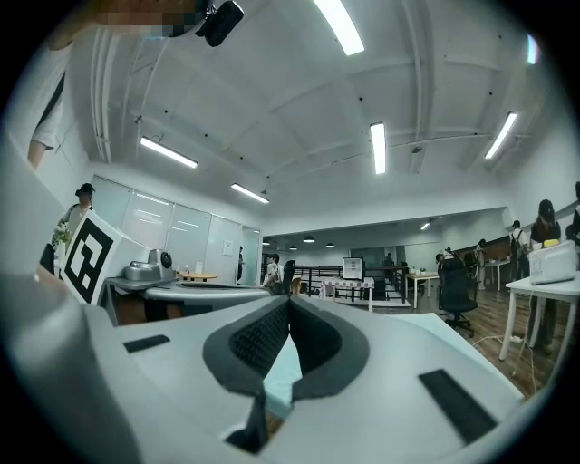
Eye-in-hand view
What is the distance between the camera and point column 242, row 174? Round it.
380 centimeters
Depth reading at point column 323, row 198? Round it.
412 centimeters
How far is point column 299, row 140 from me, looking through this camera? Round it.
265 centimeters
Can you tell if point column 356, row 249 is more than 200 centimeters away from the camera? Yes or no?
yes
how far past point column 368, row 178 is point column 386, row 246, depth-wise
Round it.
150 centimeters
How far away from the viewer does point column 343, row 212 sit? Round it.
369 centimeters
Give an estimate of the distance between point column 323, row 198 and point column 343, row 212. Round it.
79 centimeters
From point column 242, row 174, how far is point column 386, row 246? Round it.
595 centimeters
